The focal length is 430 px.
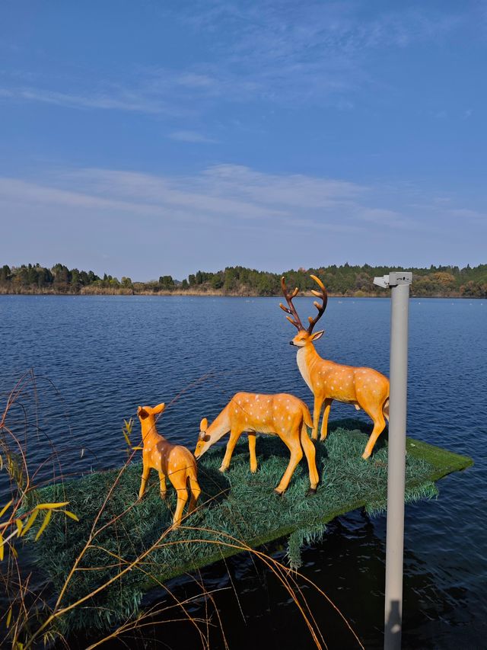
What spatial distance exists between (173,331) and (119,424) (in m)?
32.6

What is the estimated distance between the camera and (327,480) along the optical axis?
955cm

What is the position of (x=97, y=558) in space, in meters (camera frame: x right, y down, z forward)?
(-2.39, 3.81, 7.03)

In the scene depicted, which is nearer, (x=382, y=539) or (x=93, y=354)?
(x=382, y=539)

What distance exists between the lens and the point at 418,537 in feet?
33.4

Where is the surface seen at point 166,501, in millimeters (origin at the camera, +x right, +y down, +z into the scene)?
(-1543, 3512, 8617)

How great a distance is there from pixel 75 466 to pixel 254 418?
7.49 meters

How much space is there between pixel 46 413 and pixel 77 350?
15.8 meters

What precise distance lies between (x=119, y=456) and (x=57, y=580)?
7.99 m

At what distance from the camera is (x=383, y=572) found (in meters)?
8.80

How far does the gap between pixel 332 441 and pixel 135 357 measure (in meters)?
22.6

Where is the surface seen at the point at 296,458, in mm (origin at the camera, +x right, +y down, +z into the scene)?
(1098, 2765, 8953)

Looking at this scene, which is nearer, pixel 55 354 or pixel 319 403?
pixel 319 403

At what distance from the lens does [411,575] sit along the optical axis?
29.0 feet

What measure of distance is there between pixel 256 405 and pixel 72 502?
4119mm

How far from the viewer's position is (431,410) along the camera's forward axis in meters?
20.1

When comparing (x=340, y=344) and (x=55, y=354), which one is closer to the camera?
(x=55, y=354)

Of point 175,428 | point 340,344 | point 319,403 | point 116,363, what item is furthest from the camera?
point 340,344

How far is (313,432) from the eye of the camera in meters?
11.6

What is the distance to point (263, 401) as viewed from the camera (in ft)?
30.5

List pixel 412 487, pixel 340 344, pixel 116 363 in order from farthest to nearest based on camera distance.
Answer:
pixel 340 344 → pixel 116 363 → pixel 412 487

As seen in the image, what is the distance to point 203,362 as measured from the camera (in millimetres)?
30438

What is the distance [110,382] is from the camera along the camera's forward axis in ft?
78.5
